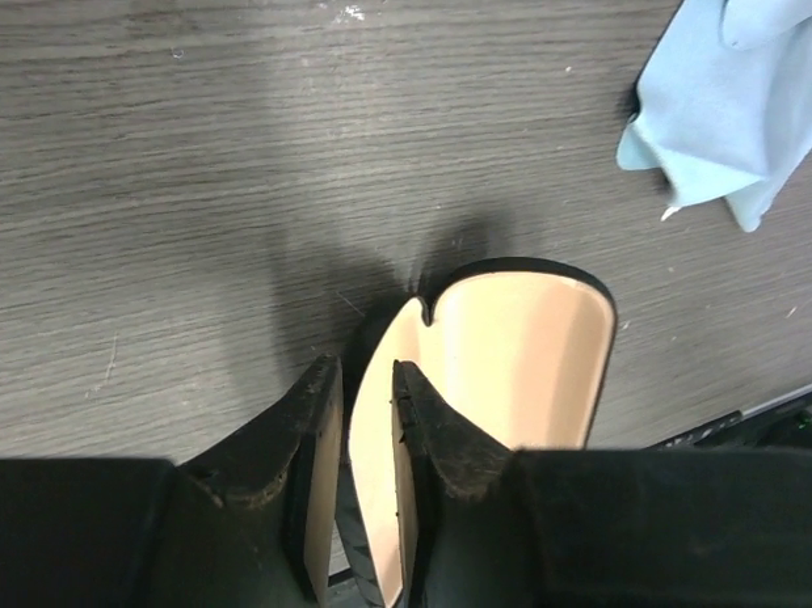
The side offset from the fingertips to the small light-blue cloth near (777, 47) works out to 15 cm to the right.
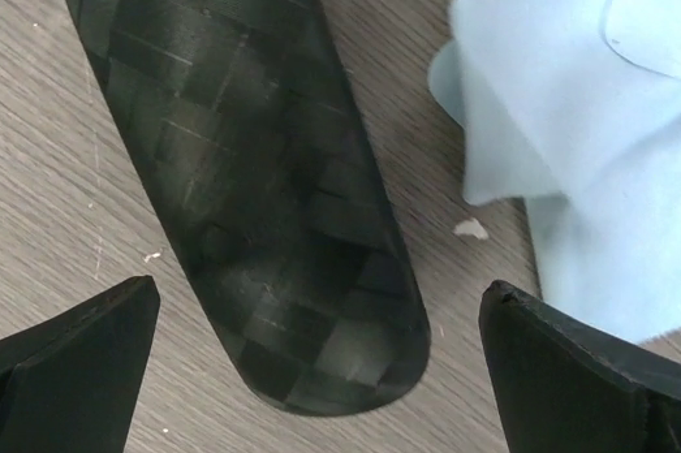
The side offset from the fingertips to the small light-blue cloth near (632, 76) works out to 9 cm to the right.
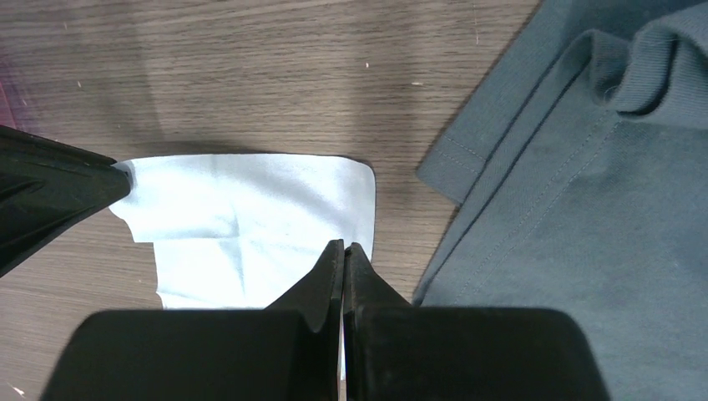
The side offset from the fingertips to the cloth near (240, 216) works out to 6 cm to the left.
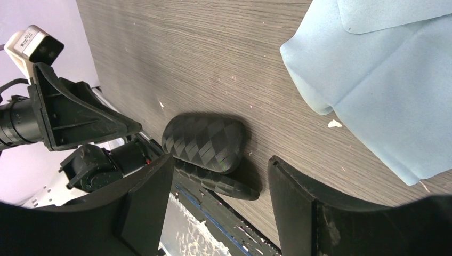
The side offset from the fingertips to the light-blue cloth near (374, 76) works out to 9 cm to the right.
